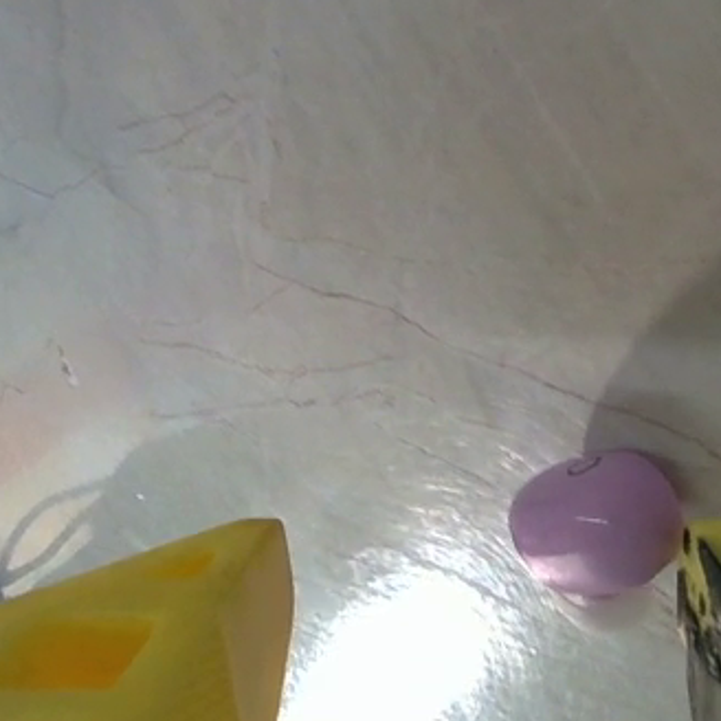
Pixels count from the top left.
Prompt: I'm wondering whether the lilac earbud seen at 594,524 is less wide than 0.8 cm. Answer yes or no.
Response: no

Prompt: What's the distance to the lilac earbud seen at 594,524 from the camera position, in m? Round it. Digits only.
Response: 0.09

